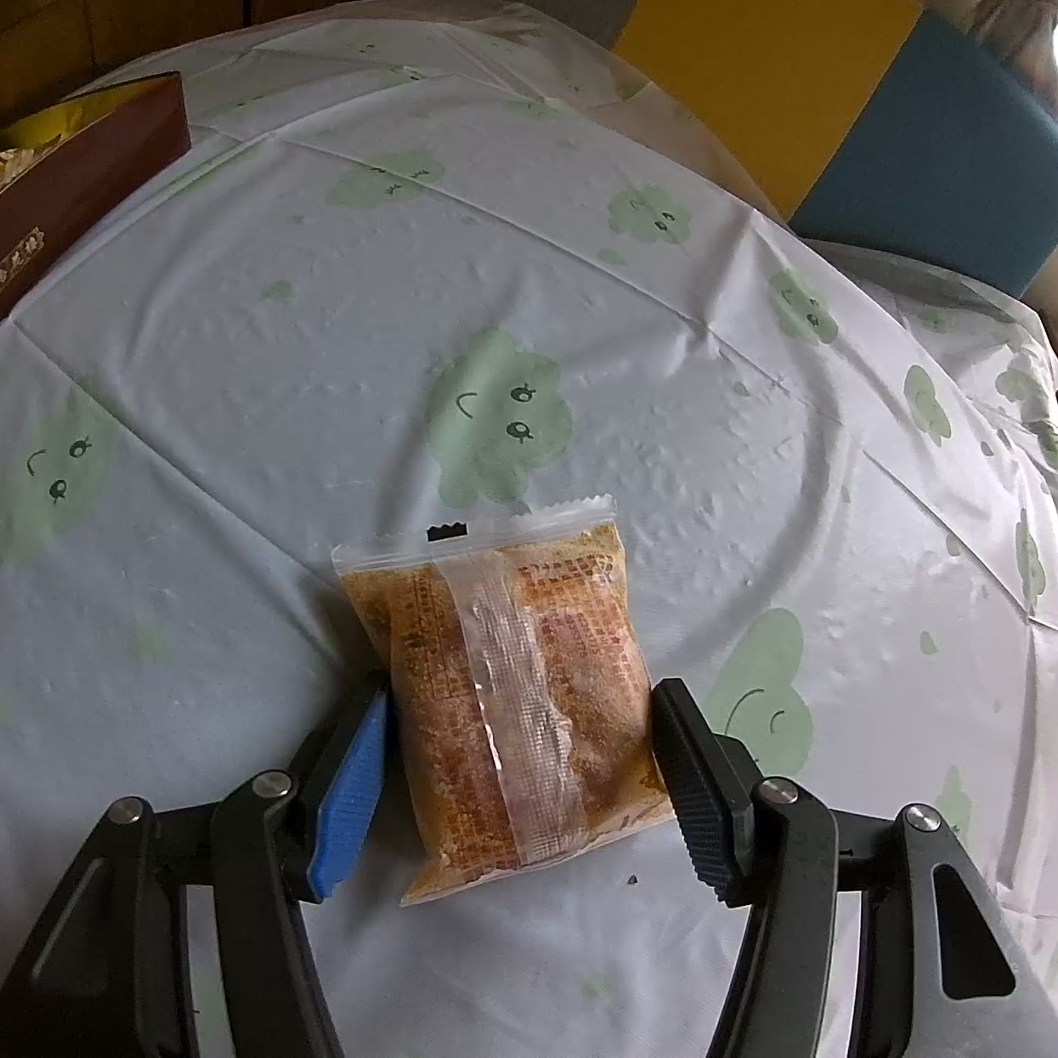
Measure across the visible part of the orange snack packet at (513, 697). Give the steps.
Actual size: about 5.5 cm
Edge pixels: (400, 721), (647, 671)
Size in pixels = sqrt((647 - 400)^2 + (721 - 671)^2) = 252 px
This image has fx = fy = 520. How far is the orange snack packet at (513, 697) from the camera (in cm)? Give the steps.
Distance = focal length * actual size / size in pixels = 520 * 5.5 / 252 = 11.3 cm
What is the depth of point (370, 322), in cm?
16.1
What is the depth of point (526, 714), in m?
0.103
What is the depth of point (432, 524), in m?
0.139
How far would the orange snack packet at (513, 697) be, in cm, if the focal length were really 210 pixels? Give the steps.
Distance = focal length * actual size / size in pixels = 210 * 5.5 / 252 = 4.6 cm
